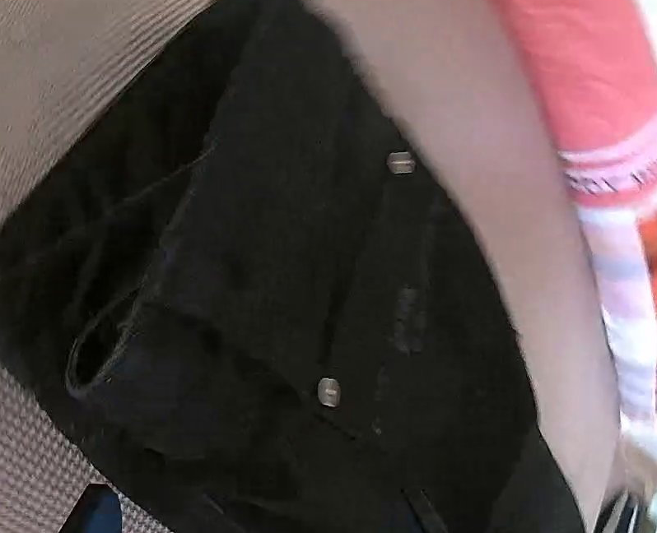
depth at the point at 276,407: 8.2 in
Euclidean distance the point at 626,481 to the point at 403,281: 41.6 in
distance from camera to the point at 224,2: 8.2 in
